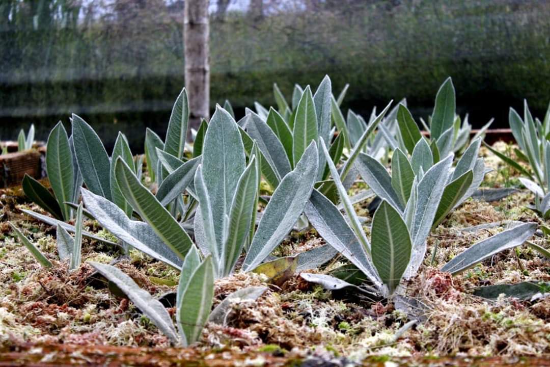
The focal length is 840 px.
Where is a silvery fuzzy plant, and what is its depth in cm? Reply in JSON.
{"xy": [215, 203], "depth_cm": 111.4}
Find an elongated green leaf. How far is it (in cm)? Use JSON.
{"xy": [221, 167], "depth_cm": 112.5}
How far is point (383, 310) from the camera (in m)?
1.053
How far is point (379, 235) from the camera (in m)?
1.014
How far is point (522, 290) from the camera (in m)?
1.075
